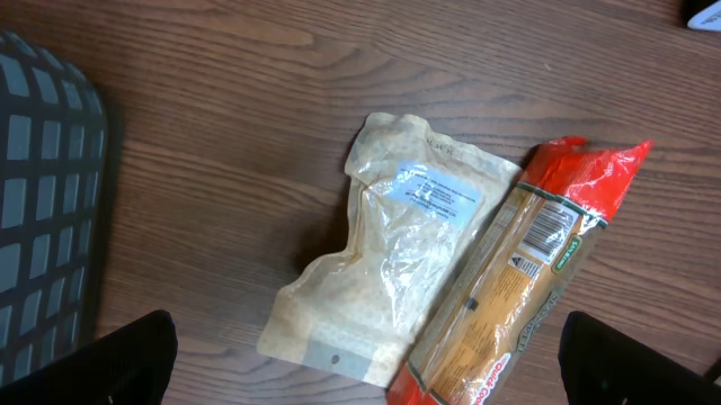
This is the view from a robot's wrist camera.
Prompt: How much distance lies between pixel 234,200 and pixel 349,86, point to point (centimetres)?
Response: approximately 14.0 centimetres

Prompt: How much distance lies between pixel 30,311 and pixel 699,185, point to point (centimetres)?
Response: approximately 52.8 centimetres

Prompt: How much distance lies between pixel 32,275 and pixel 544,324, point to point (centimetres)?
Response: approximately 39.5 centimetres

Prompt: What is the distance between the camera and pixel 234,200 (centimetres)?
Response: approximately 31.9 centimetres

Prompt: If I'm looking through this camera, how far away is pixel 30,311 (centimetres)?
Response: approximately 22.6 centimetres

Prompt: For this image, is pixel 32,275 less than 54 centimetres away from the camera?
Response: yes

